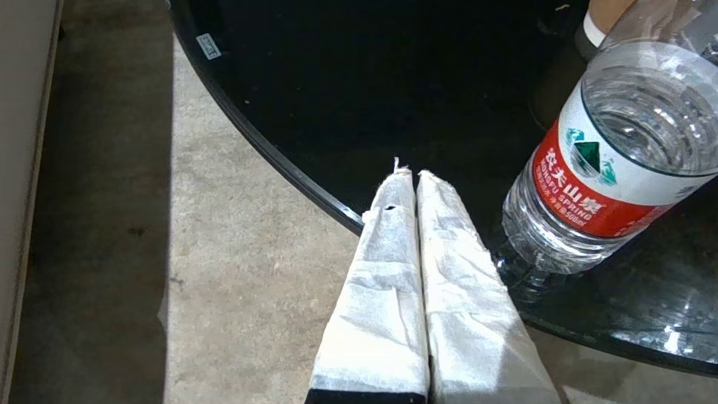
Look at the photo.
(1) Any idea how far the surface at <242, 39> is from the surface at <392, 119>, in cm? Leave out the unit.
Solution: 13.0
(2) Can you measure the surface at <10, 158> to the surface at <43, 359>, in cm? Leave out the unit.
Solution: 28.6
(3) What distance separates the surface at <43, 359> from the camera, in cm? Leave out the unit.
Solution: 65.9
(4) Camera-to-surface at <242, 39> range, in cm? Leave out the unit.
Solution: 35.8
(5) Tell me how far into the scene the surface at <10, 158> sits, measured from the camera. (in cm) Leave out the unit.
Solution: 56.2
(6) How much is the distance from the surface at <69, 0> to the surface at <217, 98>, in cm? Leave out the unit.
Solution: 85.6
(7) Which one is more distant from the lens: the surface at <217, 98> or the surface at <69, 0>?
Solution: surface at <69, 0>
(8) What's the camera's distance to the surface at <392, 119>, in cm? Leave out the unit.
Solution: 32.9
